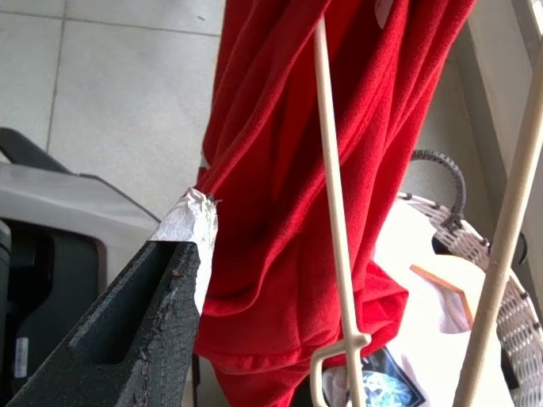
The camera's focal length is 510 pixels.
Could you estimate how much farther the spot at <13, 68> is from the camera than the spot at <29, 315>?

approximately 0.430 m

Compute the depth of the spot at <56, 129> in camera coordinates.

approximately 0.995 m

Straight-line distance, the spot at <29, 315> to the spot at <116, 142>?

approximately 0.458 m

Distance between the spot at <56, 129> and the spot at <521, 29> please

approximately 0.892 m

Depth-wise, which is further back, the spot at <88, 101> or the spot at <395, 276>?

the spot at <88, 101>

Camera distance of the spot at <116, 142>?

approximately 1.000 m

